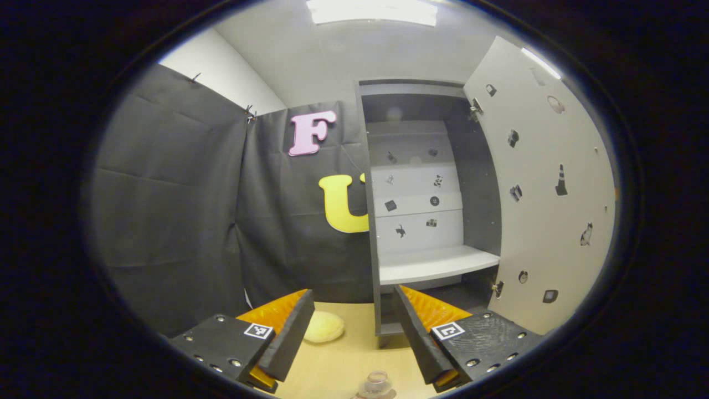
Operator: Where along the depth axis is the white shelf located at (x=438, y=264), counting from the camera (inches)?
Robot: around 16.3 inches
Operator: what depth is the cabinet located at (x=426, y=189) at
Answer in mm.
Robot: around 613 millimetres
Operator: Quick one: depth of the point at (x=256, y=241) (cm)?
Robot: around 74.2 centimetres
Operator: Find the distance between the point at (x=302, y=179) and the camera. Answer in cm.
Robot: around 79.0 centimetres
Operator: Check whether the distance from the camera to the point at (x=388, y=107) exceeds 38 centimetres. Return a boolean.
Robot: true
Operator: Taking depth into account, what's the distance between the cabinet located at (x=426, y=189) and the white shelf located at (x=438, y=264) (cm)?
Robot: around 31.7 centimetres
